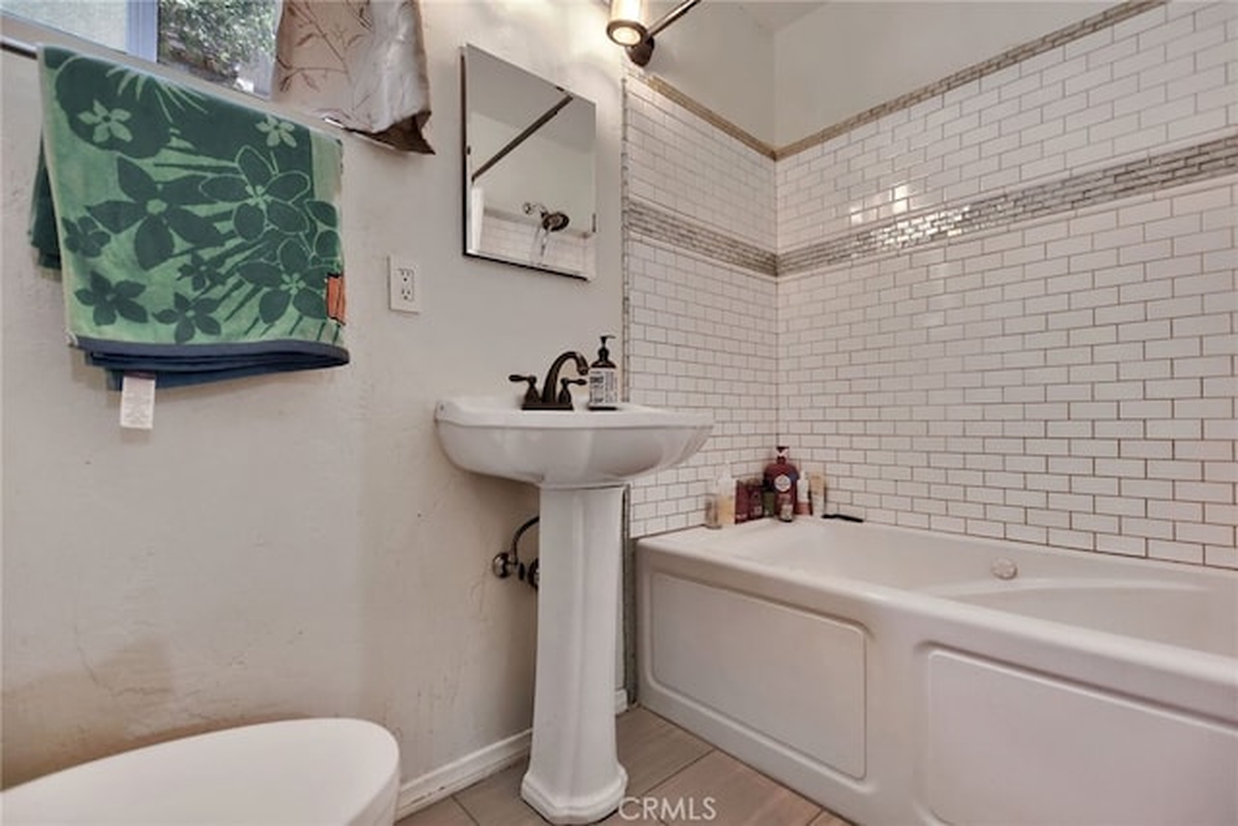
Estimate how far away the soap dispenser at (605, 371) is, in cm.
144.1
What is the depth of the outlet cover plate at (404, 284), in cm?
125.3
